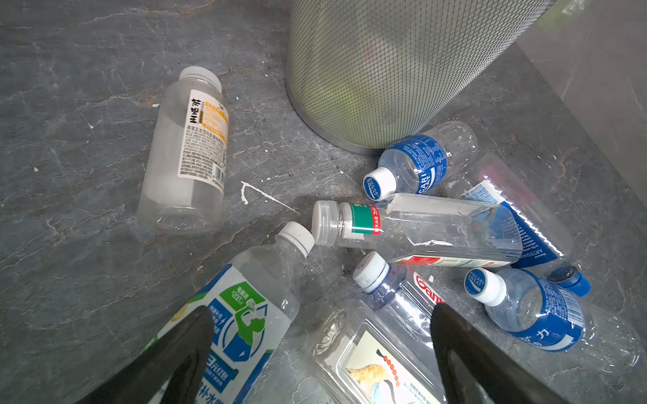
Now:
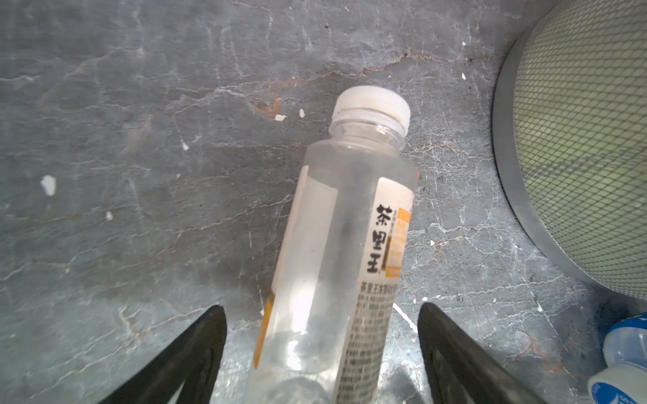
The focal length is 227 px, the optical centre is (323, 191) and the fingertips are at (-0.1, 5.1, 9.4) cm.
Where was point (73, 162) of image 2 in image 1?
[6, 145]
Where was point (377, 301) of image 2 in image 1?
[199, 134]
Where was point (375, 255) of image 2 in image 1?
[193, 116]
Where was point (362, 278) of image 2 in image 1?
[187, 124]
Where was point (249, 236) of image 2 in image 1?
[142, 165]
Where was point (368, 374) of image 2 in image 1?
[199, 163]
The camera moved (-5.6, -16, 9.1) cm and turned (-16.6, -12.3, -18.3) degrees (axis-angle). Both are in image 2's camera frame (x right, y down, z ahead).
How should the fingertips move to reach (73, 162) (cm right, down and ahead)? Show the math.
In image 1: (6, 145)
Lens distortion: small
With the camera's turn undone = (6, 145) rotated by (16.6, 12.3, 18.3) degrees = (119, 5)
Parallax in y = 5 - 162 = -157 px
Pixels from centre = 5 - 191 = -186 px
Depth = (focal length * move down - pixels from centre * move ahead) / parallax = (227 * (-16) - (-186) * 9.1) / (-157) = (-3632 - (-1692.6)) / (-157) = -1939.4 / (-157) = 12.4 cm
Right of the camera: about -13.8 cm
Down from the camera: about -1.5 cm
From the fingertips = (right, down, depth) - fingertips = (-13.8, -1.5, 12.4) - (-0.1, 5.1, 9.4) = (-13.7, -6.6, 3.0) cm
Between the fingers? no
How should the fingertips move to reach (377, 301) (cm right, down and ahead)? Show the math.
In image 1: (199, 134)
Lens distortion: small
With the camera's turn undone = (199, 134) rotated by (16.6, 12.3, 18.3) degrees = (279, 33)
Parallax in y = 33 - 301 = -268 px
Pixels from centre = 33 - 191 = -158 px
Depth = (focal length * move down - pixels from centre * move ahead) / parallax = (227 * (-16) - (-158) * 9.1) / (-268) = (-3632 - (-1437.8)) / (-268) = -2194.2 / (-268) = 8.2 cm
Right of the camera: about 2.0 cm
Down from the camera: about 3.7 cm
From the fingertips = (right, down, depth) - fingertips = (2.0, 3.7, 8.2) - (-0.1, 5.1, 9.4) = (2.1, -1.4, -1.2) cm
Between the fingers? maybe
